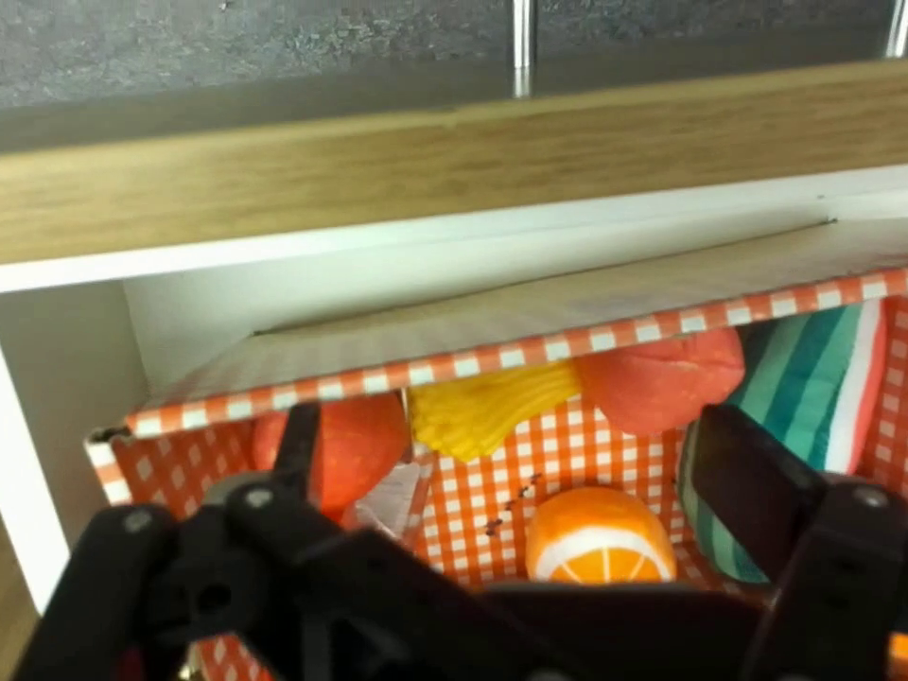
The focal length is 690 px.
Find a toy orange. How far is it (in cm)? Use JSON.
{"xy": [598, 529], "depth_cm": 26.1}
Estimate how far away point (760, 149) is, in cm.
11.2
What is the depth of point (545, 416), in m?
0.277
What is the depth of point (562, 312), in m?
0.185
